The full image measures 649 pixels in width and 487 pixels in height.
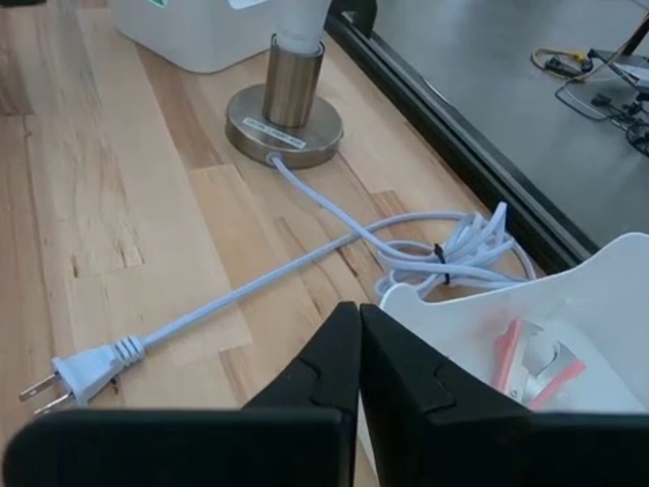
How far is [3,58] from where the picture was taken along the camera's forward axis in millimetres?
364

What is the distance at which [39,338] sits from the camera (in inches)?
8.65

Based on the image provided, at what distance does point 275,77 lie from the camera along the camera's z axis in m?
0.330

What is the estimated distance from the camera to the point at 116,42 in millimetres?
417

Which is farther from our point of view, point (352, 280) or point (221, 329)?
point (352, 280)

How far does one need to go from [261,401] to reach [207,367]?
0.183 meters

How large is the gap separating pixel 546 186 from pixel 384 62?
71.99 inches

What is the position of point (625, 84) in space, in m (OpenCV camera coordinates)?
(1.938, -1.023, 2.851)

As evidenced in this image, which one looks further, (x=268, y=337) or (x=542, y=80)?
(x=542, y=80)

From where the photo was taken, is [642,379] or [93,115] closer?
[642,379]

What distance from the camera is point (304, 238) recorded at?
30.4 centimetres

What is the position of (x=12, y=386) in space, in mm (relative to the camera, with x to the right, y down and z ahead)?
(-147, 67, 202)

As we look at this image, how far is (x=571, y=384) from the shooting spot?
0.874 feet

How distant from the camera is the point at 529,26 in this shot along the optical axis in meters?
3.403

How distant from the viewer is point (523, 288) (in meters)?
0.247

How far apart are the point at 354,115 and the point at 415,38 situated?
107.28 inches

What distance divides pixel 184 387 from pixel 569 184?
7.383 feet
